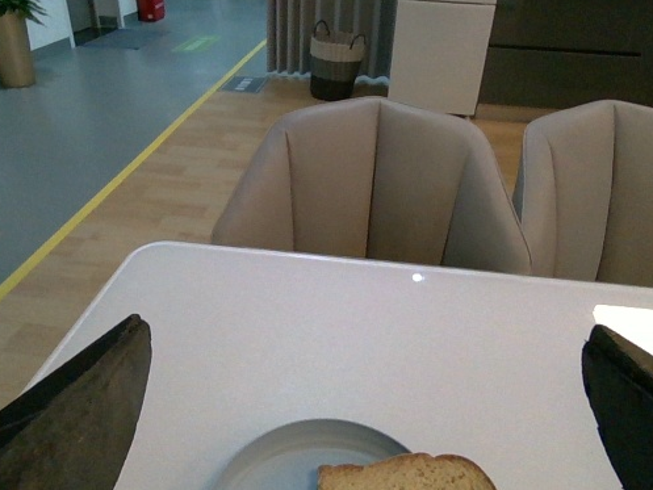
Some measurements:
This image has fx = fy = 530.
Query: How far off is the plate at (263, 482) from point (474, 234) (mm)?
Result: 501 millimeters or so.
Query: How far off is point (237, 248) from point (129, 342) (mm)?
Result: 729 millimeters or so.
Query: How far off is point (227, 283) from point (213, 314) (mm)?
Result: 73 millimeters or so.
